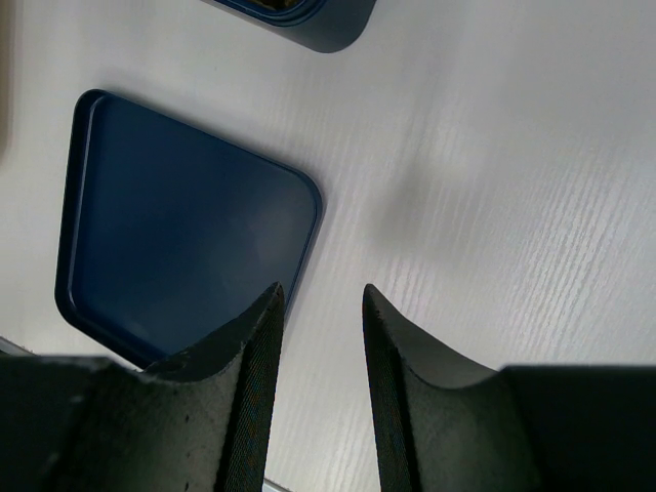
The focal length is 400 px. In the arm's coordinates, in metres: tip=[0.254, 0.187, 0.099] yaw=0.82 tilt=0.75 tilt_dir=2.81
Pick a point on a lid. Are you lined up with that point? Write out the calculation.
Lid: pixel (182, 222)
Spot straight below the gripper: (377, 250)
Offset right in the image ≈ -0.133 m
Offset up in the image ≈ 0.008 m
Image right, in the arm's axes = (cos(yaw), sin(yaw)) = (cos(0.82), sin(0.82)) = (0.682, 0.731)
Image up, in the arm's axes = (-sin(yaw), cos(yaw)) = (-0.731, 0.682)
Move = offset right * image right + offset up * image up = -0.133 * (0.682, 0.731) + 0.008 * (-0.731, 0.682) = (-0.097, -0.092) m
New position = tip + move = (0.254, 0.187) + (-0.097, -0.092) = (0.157, 0.095) m
Length of the move = sqrt((-0.097)^2 + (-0.092)^2) = 0.134 m
Lined up (within 0.02 m)? 0.134 >= 0.02, so no
